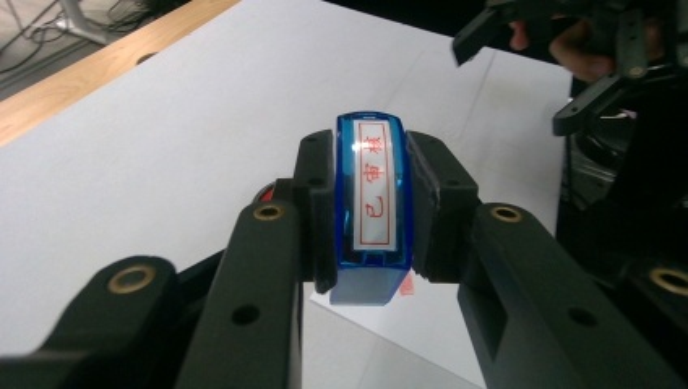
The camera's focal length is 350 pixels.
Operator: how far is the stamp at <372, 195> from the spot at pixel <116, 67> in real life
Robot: 508 millimetres
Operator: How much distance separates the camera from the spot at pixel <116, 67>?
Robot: I'd estimate 463 millimetres.
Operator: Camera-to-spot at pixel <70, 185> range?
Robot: It's about 312 millimetres away.
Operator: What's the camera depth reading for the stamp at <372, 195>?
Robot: Depth: 97 millimetres.
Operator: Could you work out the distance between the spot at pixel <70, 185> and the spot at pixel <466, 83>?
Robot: Around 446 millimetres.
